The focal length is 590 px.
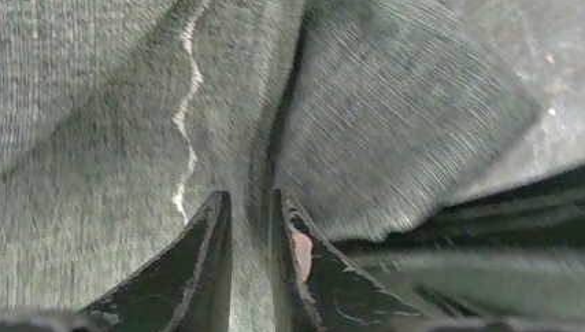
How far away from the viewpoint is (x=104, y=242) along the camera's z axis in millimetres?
149

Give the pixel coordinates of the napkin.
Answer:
(119,89)

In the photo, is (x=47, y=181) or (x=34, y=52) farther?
(x=47, y=181)

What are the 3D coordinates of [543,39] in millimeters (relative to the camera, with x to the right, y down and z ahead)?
(101, -51, 241)

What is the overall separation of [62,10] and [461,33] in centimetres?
9.0

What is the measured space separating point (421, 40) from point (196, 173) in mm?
68

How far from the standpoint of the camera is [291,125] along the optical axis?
0.157 meters

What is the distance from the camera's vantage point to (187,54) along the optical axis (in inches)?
5.78

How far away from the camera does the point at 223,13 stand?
142 mm

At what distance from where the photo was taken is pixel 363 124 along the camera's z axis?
5.76 inches

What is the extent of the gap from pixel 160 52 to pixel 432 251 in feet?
0.258

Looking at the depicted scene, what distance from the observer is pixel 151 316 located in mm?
76

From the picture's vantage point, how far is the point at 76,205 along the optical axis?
141mm

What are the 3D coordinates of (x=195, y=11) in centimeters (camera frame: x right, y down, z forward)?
(-2.4, -3.7, 14.1)

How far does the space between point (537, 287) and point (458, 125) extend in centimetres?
3.9

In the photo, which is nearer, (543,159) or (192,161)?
(192,161)

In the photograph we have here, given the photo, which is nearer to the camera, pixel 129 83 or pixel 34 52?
pixel 34 52

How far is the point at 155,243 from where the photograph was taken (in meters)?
0.159
